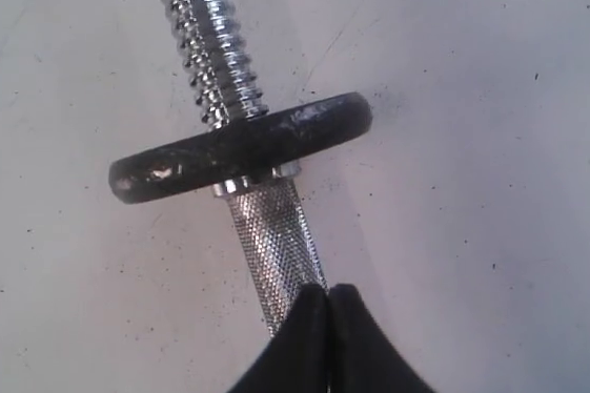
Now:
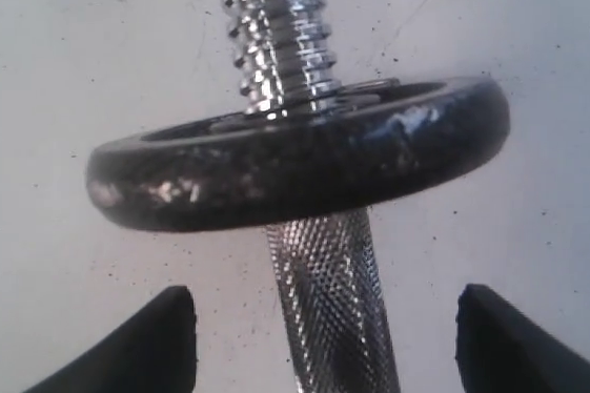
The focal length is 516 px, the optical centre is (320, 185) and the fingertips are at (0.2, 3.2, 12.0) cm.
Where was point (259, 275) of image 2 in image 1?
[233, 258]
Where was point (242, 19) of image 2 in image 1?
[197, 73]
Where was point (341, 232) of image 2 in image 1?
[277, 199]
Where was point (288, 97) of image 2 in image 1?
[232, 117]
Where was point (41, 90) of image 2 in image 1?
[58, 141]
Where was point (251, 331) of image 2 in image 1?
[232, 301]
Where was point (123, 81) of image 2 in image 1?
[118, 128]
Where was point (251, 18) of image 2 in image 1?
[203, 72]
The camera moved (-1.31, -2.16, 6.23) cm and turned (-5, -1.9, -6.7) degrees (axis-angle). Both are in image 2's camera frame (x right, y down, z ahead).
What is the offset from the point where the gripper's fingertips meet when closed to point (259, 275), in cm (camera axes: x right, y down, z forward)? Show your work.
In image 1: (233, 258)
Lens distortion: small
Corrected for the turn = (233, 258) rotated by (5, 1.9, 6.7) degrees = (246, 203)
Parallax in y = 203 − 275 = -72 px
Pixels from centre = 203 − 185 = 18 px
Depth = (focal length × move down − pixels from centre × move ahead) / parallax = (516 × (-2.16) − 18 × 6.23) / (-72) = (-1114.56 − 112.14) / (-72) = -1226.7 / (-72) = 17.0 cm
Right of the camera = (x − centre x) × depth / focal length = (259 − 320) × 17.0 / 516 = -2.0 cm
Down from the camera = (y − centre y) × depth / focal length = (275 − 185) × 17.0 / 516 = 3.0 cm
From the fingertips = (right, down, depth) − fingertips = (-2.0, 3.0, 17.0) − (0.2, 3.2, 12.0) = (-2.2, -0.2, 5.0) cm
Between the fingers? no
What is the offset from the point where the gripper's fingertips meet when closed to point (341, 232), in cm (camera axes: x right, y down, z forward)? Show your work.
In image 1: (277, 199)
Lens distortion: small
Corrected for the turn = (277, 199) rotated by (5, 1.9, 6.7) degrees = (295, 150)
Parallax in y = 150 − 232 = -82 px
Pixels from centre = 150 − 185 = -35 px
Depth = (focal length × move down − pixels from centre × move ahead) / parallax = (516 × (-2.16) − (-35) × 6.23) / (-82) = (-1114.56 − (-218.05)) / (-82) = -896.51 / (-82) = 10.9 cm
Right of the camera = (x − centre x) × depth / focal length = (341 − 320) × 10.9 / 516 = 0.4 cm
Down from the camera = (y − centre y) × depth / focal length = (232 − 185) × 10.9 / 516 = 1.0 cm
From the fingertips = (right, down, depth) − fingertips = (0.4, 1.0, 10.9) − (0.2, 3.2, 12.0) = (0.2, -2.2, -1.1) cm
Between the fingers? no
